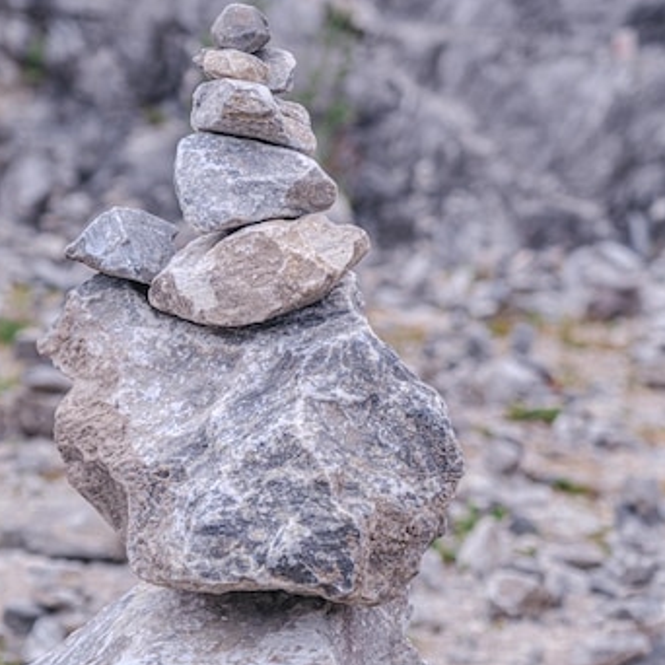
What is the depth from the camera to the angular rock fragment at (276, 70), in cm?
533.6
